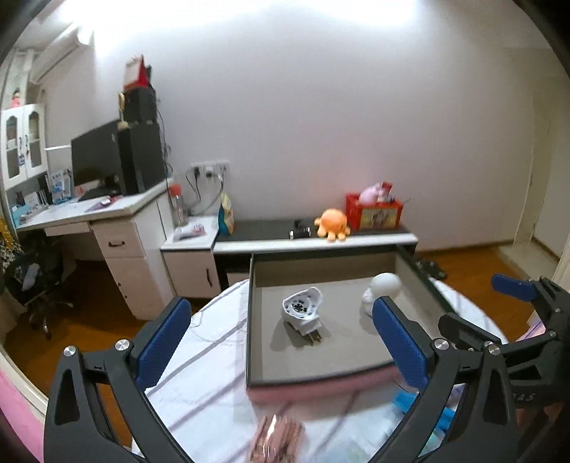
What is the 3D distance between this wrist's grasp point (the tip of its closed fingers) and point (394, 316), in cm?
6.9

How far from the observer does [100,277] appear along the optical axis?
1449 mm

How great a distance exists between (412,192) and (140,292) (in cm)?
190.0

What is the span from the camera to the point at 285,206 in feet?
4.595

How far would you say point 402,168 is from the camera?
131.6 centimetres

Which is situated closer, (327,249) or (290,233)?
(327,249)

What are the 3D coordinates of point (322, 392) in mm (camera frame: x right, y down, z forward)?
(46, 167, 185)

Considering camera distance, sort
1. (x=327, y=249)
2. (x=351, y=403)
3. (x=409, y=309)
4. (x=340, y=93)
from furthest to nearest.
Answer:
(x=340, y=93) → (x=327, y=249) → (x=409, y=309) → (x=351, y=403)

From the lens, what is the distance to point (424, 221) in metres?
1.509

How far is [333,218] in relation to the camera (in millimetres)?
1139

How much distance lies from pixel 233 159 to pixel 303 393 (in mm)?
1266

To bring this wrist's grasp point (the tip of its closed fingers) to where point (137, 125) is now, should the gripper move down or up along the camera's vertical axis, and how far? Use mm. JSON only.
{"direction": "up", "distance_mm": 590}

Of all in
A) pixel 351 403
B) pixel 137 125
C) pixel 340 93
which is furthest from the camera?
pixel 340 93

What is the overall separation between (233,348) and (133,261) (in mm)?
922

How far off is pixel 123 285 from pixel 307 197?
123.6 centimetres

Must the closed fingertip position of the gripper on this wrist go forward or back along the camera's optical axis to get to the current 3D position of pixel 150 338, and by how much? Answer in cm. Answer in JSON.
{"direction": "back", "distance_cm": 6.2}

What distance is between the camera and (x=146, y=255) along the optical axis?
36.05 inches

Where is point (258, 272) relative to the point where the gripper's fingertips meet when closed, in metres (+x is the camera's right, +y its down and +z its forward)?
(-0.037, 0.031, 0.247)

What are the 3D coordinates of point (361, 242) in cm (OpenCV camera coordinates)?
(43.5, 4.3, 111.7)

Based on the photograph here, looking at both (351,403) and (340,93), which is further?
(340,93)

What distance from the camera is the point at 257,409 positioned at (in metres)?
0.184

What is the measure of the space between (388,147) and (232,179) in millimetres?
1038

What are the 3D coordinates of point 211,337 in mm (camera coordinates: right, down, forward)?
(-96, 146, 276)

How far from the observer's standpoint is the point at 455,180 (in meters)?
1.358

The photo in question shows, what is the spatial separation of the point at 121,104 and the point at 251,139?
2.608ft

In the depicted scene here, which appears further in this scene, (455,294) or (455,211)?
(455,211)

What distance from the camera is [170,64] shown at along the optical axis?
924mm
